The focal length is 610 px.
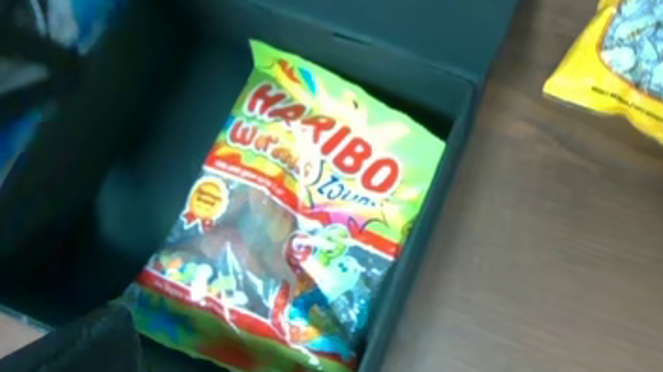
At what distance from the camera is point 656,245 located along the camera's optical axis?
335mm

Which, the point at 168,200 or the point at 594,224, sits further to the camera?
the point at 168,200

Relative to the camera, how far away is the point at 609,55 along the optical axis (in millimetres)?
332

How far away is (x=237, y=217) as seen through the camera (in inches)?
13.91

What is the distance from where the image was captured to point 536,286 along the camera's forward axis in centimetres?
34.3

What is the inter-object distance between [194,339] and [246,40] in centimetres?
17.2

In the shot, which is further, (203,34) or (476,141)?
(203,34)

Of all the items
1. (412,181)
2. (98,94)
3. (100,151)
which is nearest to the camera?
(412,181)

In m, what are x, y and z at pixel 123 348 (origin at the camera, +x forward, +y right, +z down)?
(0.101, -0.031, 0.024)

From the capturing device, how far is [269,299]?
1.086 feet

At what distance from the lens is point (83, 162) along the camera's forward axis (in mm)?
366

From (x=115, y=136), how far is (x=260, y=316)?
0.144 meters

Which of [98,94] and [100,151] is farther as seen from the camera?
[100,151]

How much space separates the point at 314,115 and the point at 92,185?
0.454 feet

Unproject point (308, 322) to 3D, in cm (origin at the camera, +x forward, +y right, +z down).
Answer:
(32.8, -1.0, 6.9)

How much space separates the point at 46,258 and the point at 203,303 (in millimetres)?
98

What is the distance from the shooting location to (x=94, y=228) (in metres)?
0.393

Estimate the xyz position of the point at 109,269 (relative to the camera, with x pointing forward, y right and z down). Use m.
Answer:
(0.386, -0.127, 0.047)

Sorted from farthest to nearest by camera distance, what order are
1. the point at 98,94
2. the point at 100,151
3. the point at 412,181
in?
the point at 100,151 > the point at 98,94 > the point at 412,181

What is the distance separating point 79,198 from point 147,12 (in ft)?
0.377

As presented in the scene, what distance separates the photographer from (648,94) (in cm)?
32.6

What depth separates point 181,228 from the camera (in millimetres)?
369

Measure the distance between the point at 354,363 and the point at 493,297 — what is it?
0.086 metres
